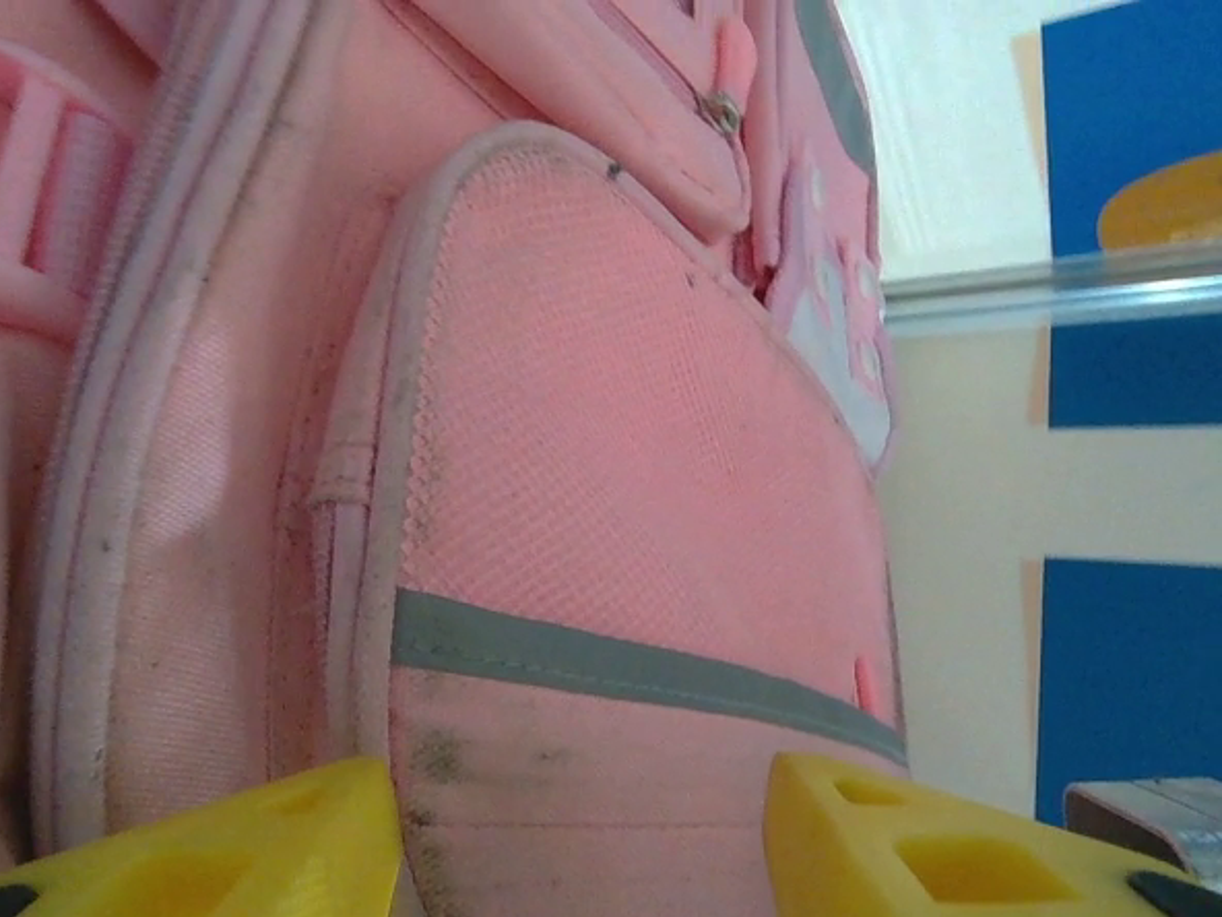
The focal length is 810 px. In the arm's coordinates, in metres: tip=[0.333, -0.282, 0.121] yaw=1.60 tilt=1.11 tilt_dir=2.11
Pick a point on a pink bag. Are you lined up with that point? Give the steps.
Pink bag: at (475, 424)
Where the gripper would land if it went straight down: (453, 771)
Error right in the image ≈ 0.009 m
Error up in the image ≈ 0.045 m
Image right, in the arm's axes = (cos(yaw), sin(yaw)) = (cos(1.60), sin(1.60)) = (-0.029, 1.000)
Image up, in the arm's axes = (-sin(yaw), cos(yaw)) = (-1.000, -0.029)
Move = error right * image right + error up * image up = 0.009 * (-0.029, 1.000) + 0.045 * (-1.000, -0.029) = (-0.045, 0.008) m
Target = tip + move = (0.333, -0.282) + (-0.045, 0.008) = (0.288, -0.274) m
Distance to move = sqrt((-0.045)^2 + 0.008^2) = 0.046 m
Lined up (within 0.02 m)? 0.046 >= 0.02, so no
